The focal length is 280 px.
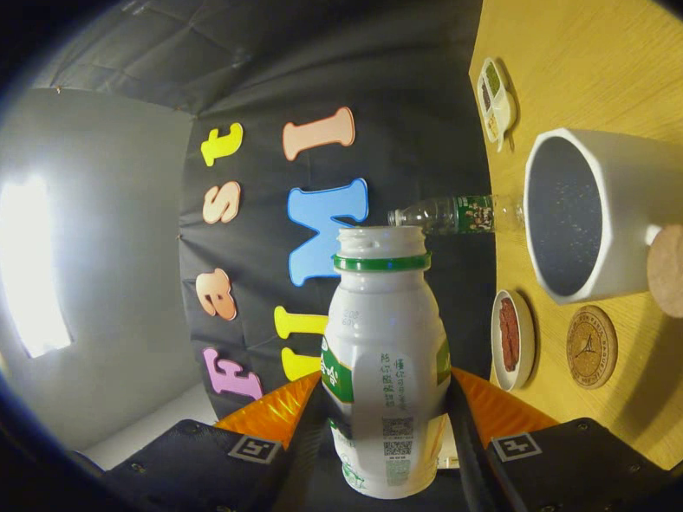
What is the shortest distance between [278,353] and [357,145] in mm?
758

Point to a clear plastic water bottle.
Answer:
(456, 215)

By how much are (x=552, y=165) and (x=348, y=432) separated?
0.535ft

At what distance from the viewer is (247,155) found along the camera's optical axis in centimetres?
81.9

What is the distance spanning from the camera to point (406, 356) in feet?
0.303

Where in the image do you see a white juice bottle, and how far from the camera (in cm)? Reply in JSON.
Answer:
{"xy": [386, 353], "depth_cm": 9.3}

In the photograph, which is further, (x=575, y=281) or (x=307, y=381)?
(x=307, y=381)

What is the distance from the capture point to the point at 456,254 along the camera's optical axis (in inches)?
25.31

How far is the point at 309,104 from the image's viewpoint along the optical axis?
72.9 centimetres

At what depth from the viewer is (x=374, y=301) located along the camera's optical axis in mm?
98

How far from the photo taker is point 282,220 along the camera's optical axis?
80.0cm

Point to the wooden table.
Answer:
(608, 41)

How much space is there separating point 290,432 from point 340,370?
3.4 centimetres

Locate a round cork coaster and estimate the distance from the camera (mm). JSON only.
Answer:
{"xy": [592, 347], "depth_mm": 157}

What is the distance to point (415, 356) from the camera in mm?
93

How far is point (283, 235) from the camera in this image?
80.4 cm

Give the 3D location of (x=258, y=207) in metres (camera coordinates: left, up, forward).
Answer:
(0.253, 0.165, 0.823)

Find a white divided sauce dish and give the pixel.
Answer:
(496,102)

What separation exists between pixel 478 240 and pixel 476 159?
0.235m

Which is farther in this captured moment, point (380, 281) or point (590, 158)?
point (380, 281)

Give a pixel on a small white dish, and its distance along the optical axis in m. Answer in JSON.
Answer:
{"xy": [512, 340], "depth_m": 0.341}

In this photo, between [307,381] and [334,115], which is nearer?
[307,381]

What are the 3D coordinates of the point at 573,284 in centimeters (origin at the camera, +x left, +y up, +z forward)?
(-8.6, -1.2, 8.0)
